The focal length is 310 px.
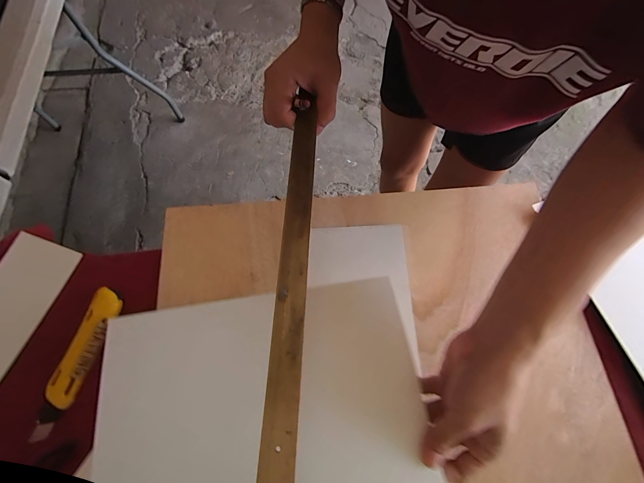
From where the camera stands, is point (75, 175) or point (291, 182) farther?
point (75, 175)

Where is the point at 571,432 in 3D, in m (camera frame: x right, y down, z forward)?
(0.270, 0.206, 0.330)

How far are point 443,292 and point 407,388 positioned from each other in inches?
5.21

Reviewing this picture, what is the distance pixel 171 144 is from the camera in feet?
4.413

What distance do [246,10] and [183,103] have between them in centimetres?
70.6

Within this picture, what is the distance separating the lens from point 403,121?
2.100 ft

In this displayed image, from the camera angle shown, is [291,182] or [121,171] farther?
[121,171]

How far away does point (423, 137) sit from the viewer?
66.4 cm

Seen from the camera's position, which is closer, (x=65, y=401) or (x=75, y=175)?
(x=65, y=401)

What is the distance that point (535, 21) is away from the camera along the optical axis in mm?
305

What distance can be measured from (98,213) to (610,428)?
5.023 feet

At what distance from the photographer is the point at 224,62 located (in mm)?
1540

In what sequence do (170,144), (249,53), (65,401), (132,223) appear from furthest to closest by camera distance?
(249,53) → (170,144) → (132,223) → (65,401)

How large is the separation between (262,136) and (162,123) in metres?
0.459

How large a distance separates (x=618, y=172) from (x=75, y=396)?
0.562 m

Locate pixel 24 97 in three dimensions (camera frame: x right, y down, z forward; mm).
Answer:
(-522, -253, 535)

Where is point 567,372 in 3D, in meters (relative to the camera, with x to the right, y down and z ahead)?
(0.284, 0.151, 0.353)

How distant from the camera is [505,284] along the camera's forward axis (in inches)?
10.96

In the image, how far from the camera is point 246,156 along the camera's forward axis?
133.1 centimetres

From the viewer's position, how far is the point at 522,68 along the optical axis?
251 mm

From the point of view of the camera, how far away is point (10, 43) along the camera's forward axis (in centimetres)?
54.9

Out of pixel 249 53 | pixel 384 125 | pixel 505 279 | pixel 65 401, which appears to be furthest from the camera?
pixel 249 53

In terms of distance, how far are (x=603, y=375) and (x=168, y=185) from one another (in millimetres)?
1383
